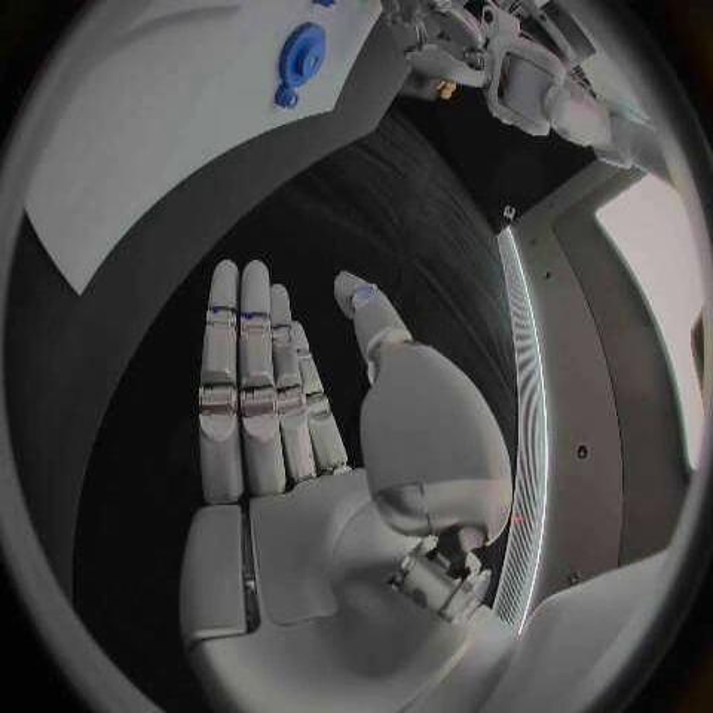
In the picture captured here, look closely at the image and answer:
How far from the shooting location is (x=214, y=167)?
0.152m
